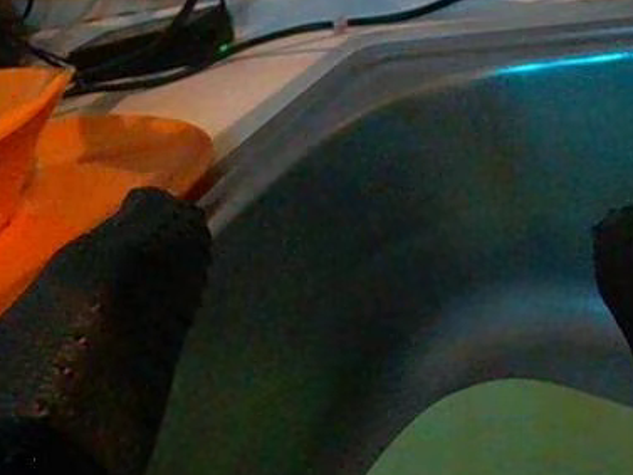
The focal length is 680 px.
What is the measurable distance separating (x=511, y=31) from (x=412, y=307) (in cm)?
16.7

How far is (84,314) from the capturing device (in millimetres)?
70

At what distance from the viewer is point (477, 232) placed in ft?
1.237

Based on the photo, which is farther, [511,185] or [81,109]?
[81,109]

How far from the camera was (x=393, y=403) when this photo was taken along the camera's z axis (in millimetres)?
371

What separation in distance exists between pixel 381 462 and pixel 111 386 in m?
0.305

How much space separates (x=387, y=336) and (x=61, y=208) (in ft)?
0.591

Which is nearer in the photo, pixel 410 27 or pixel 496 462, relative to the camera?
pixel 496 462

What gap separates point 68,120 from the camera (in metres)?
0.421

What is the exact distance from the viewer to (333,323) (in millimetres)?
345

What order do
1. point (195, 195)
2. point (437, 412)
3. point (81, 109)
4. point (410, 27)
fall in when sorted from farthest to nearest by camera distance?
point (81, 109)
point (410, 27)
point (437, 412)
point (195, 195)

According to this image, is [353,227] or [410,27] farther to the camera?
[410,27]

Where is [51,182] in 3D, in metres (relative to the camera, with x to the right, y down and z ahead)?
(-0.143, -0.030, 0.371)

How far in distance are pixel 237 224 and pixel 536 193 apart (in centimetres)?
16.8

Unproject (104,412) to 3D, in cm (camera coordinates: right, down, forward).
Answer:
(-2.1, 1.7, 6.9)

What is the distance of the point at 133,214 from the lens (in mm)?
92

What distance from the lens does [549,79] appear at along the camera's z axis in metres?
0.336

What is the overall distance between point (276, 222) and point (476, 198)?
0.394 feet

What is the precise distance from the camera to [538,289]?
38.4 centimetres

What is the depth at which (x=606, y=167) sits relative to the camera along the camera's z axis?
341mm

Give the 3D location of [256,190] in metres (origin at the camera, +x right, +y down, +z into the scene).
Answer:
(-0.028, -0.022, 0.315)

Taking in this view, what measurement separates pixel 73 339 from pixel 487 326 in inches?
13.62

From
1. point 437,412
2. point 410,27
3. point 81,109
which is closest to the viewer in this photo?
point 437,412
